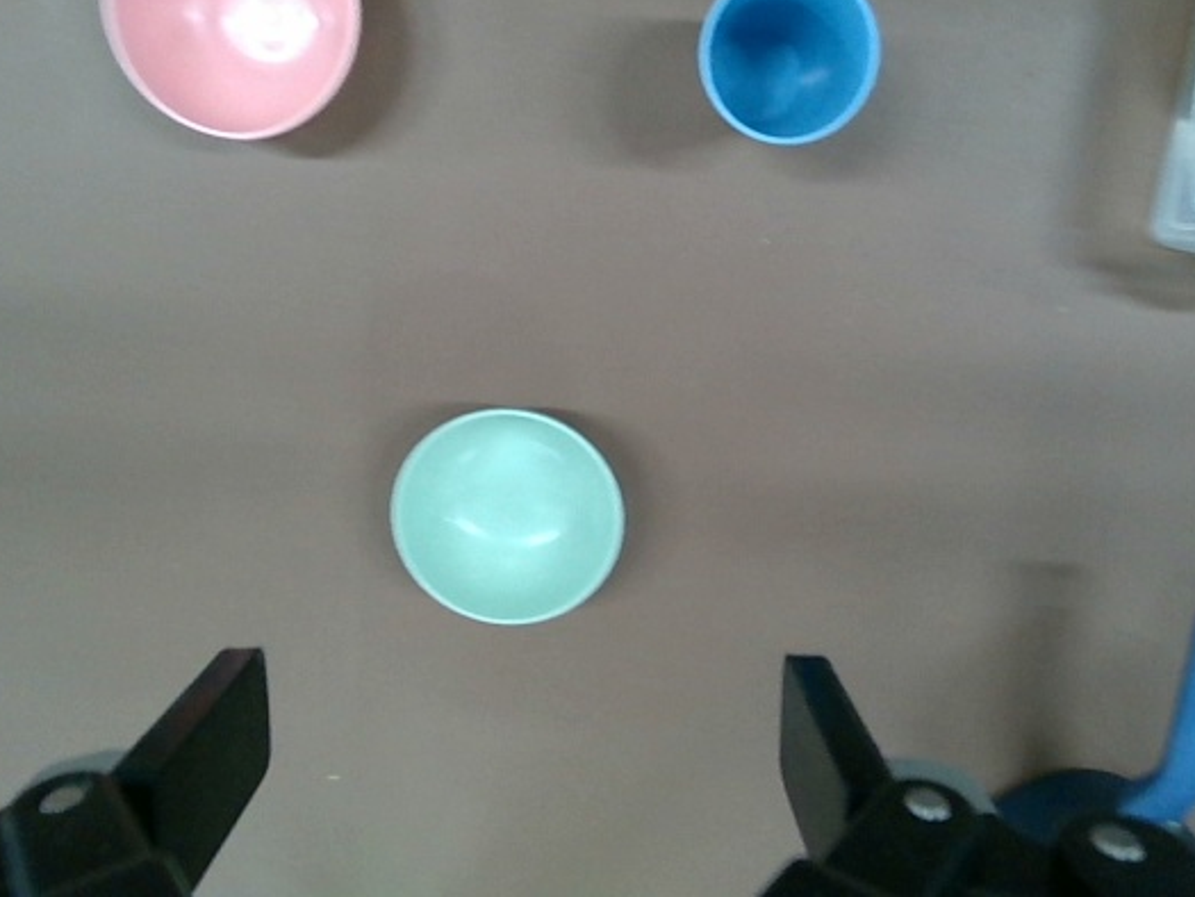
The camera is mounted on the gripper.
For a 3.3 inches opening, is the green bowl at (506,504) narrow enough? No
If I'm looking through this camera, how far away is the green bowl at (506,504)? The green bowl at (506,504) sits about 22.6 inches away.
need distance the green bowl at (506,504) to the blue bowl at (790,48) Approximately 13.0 inches.
